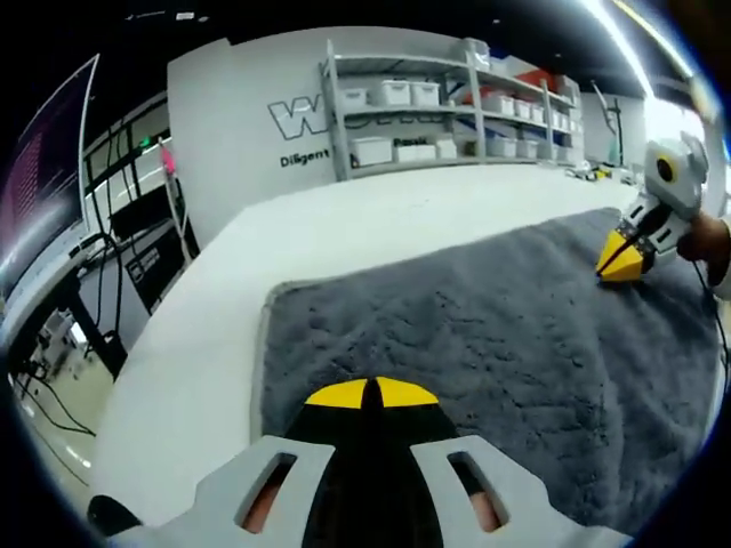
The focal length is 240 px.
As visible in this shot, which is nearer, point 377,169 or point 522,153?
point 377,169

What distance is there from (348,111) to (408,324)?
2.182 m

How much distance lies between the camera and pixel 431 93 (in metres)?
1.776

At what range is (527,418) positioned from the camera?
0.280 feet

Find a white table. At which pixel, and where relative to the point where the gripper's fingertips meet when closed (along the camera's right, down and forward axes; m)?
[342, 228], offset (-0.042, -0.122, 0.257)

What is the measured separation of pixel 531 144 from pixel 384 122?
2.158 m

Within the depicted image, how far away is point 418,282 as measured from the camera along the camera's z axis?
8.31 inches

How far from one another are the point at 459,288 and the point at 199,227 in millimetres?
2959

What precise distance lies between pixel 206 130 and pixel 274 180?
1.060m

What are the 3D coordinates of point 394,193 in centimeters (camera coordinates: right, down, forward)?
(6.2, -20.2, 58.6)

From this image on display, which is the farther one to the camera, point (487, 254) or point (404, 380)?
point (487, 254)

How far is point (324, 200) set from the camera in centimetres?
65.5

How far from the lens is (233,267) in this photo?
31.6cm

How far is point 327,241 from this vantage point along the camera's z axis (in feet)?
1.120

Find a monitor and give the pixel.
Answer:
[46,171]

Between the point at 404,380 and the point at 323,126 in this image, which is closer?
the point at 404,380

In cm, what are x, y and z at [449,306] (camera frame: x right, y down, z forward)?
(6.0, 2.5, 17.5)

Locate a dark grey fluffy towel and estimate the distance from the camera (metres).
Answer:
(491, 330), 0.145 metres

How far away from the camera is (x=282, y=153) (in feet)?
7.314

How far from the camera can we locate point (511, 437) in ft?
0.261
